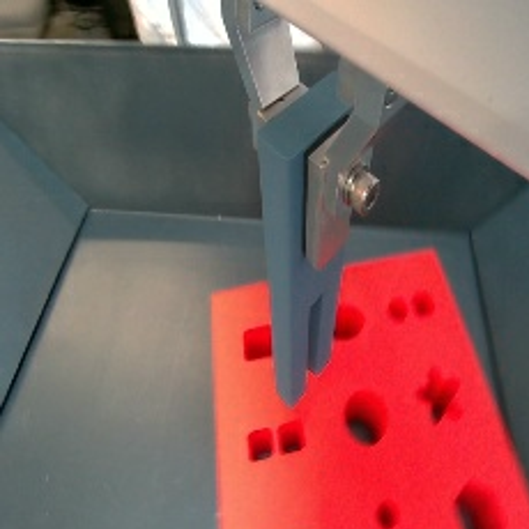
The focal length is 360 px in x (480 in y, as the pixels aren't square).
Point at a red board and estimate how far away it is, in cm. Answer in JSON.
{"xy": [396, 465], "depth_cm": 27.8}
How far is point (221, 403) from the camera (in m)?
0.302
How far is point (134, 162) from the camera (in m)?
0.429
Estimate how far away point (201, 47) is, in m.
0.360
